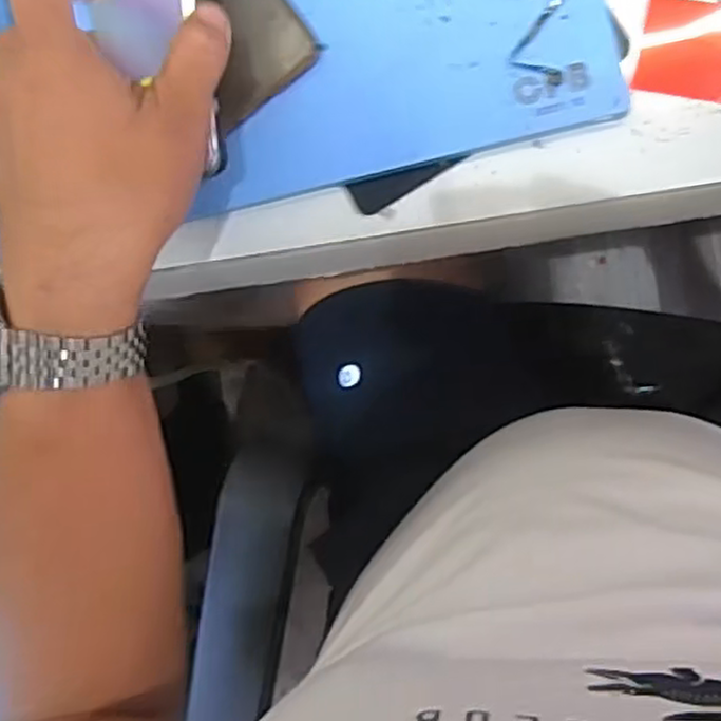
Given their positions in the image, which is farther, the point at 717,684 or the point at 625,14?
the point at 625,14

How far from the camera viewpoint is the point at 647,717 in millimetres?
238

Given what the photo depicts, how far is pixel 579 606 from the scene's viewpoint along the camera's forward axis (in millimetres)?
290

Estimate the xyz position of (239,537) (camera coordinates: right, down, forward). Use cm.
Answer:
(-7.4, 10.9, 52.8)

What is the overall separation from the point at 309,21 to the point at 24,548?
0.272m

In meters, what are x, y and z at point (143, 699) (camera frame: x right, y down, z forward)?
(-0.095, 0.150, 0.388)

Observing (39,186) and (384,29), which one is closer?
(39,186)

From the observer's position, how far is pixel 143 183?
0.307 meters

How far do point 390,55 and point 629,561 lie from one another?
25.8 cm

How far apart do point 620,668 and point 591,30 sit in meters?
0.272

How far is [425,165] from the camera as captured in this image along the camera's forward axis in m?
0.370

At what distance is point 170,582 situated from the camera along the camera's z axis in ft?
1.273

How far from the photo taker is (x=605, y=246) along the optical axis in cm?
105.7

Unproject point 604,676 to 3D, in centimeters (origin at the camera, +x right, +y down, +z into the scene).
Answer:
(8.1, 10.0, 25.6)

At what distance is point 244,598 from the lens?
1.733ft

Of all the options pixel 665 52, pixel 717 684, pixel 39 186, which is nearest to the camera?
pixel 717 684

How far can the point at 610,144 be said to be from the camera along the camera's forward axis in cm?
34.6

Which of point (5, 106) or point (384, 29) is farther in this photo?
point (384, 29)

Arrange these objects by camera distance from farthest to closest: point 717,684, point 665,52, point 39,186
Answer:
point 665,52
point 39,186
point 717,684

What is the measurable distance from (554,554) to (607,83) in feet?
0.700

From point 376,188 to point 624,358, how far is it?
0.335 metres

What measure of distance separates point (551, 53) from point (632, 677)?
26.4cm

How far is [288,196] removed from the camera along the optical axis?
390 mm
